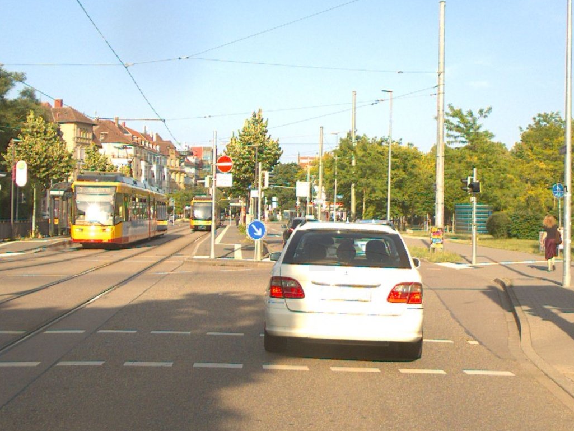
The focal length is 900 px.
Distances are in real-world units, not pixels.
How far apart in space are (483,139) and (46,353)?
5303 cm

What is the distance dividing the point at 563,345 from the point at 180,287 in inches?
392

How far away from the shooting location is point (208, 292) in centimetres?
1818

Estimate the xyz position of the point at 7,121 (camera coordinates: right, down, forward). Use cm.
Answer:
(-2044, -654, 6630)

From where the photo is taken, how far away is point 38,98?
70.1 metres

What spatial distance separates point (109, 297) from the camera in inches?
665

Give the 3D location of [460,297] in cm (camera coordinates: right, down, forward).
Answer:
(370, 166, 1923)

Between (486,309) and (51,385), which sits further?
(486,309)

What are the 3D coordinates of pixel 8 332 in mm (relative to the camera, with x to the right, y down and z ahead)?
(-3610, 1441, 11827)

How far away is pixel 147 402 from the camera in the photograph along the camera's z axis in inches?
289

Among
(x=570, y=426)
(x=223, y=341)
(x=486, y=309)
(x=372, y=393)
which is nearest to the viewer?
(x=570, y=426)

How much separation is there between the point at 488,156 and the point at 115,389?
2102 inches

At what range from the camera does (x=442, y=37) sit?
42.0 meters

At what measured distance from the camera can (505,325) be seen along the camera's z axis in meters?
14.1

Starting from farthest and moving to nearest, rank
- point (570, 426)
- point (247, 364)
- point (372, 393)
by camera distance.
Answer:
point (247, 364)
point (372, 393)
point (570, 426)

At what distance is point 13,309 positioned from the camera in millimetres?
14597

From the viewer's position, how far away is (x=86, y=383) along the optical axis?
8091 millimetres

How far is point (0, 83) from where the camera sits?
64.9m

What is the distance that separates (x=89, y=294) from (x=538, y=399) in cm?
1148

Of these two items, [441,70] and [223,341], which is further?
[441,70]

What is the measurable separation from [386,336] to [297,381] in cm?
107

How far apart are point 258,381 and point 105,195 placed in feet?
111

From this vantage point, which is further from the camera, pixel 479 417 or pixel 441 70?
pixel 441 70
